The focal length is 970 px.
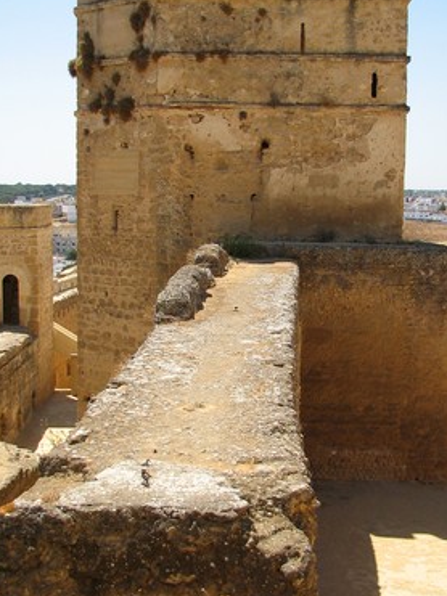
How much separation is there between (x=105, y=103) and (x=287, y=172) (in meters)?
2.61

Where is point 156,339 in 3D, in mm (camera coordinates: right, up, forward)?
(-446, -280, 6472)

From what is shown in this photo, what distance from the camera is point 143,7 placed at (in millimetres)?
12459

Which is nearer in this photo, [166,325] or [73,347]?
[166,325]

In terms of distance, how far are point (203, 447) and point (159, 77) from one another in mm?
9180

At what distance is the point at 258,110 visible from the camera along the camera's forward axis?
40.8 feet

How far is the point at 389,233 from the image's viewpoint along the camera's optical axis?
1271cm

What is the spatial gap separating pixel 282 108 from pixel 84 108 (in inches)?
110

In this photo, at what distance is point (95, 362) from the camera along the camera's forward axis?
1319cm

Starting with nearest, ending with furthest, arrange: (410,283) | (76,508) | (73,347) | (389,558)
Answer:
(76,508) < (389,558) < (410,283) < (73,347)

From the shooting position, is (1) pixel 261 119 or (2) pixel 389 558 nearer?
(2) pixel 389 558

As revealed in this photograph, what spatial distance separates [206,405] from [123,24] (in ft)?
30.1

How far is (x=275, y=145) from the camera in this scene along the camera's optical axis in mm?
12489

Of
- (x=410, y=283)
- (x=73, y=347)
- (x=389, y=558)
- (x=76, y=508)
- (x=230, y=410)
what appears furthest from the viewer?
(x=73, y=347)

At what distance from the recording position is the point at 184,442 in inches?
156

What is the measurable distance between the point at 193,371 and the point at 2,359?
39.6 ft

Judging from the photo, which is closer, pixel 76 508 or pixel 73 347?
pixel 76 508

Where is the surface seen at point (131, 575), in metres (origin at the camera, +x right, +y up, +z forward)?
(-0.28, -0.85, 2.93)

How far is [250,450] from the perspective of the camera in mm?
3782

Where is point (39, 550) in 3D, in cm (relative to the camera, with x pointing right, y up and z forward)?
(-57, -78, 296)

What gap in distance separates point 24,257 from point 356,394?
37.8 feet

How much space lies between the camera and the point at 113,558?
293 centimetres

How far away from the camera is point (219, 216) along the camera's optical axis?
1256 cm
